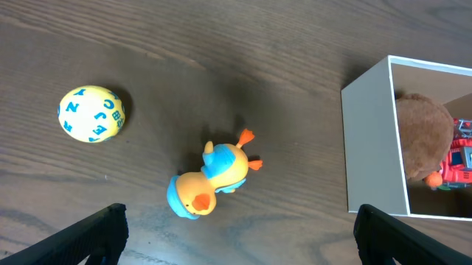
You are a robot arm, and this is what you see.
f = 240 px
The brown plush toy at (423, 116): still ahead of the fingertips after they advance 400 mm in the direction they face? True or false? false
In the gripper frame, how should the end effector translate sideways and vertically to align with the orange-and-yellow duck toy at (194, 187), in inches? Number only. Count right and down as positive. [-1.8, 3.7]
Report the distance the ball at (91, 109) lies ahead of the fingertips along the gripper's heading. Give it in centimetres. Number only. 16.2
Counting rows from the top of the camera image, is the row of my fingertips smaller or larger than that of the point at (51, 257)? smaller
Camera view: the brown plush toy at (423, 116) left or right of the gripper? right
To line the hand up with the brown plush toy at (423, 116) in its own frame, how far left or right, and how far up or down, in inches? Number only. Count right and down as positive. [9.0, 1.5]
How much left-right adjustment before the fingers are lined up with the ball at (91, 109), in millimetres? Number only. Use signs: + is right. -154
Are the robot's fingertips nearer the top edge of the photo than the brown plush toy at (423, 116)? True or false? false
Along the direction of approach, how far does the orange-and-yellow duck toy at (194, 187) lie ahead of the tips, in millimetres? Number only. 134
